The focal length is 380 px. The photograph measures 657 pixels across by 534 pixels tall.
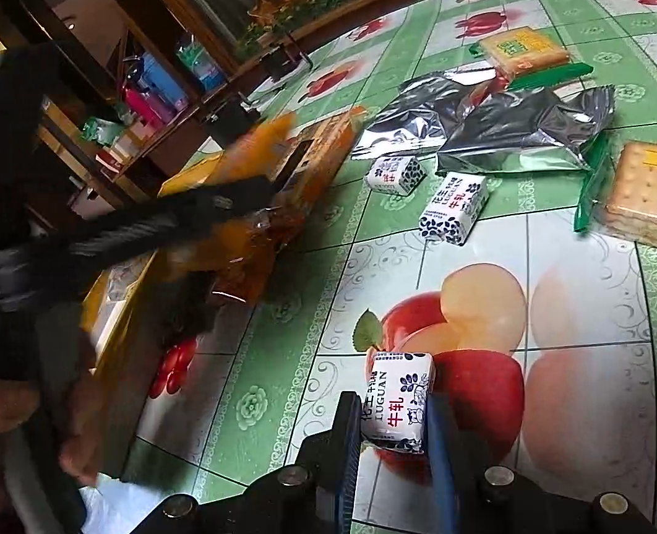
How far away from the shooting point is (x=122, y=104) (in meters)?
1.849

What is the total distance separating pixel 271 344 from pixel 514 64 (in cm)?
23.2

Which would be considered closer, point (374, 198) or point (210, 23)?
point (374, 198)

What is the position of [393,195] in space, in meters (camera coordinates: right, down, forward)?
(0.037, -0.042, 0.218)

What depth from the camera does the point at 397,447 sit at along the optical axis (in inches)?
4.12

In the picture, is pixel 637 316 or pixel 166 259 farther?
pixel 166 259

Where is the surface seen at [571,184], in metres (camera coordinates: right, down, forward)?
(0.111, -0.042, 0.148)

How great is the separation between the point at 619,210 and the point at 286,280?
0.179 metres

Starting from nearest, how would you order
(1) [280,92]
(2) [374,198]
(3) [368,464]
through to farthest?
(3) [368,464] → (2) [374,198] → (1) [280,92]

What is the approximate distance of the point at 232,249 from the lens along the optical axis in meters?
0.191

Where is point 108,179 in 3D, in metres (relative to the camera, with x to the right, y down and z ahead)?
(-1.384, -0.565, 2.044)

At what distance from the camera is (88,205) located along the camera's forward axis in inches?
155.24

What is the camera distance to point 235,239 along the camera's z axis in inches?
7.42

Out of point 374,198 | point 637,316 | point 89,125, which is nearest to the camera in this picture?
point 637,316

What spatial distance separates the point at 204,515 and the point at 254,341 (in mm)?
146

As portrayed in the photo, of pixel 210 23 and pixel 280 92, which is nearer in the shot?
pixel 280 92

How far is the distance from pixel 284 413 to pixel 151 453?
121mm

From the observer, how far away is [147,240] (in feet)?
0.406

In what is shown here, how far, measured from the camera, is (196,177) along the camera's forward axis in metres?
0.384

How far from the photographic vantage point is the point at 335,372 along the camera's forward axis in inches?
6.42

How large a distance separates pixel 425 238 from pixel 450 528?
140 millimetres

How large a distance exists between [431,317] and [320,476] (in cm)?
9.2

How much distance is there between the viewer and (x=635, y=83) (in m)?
0.161
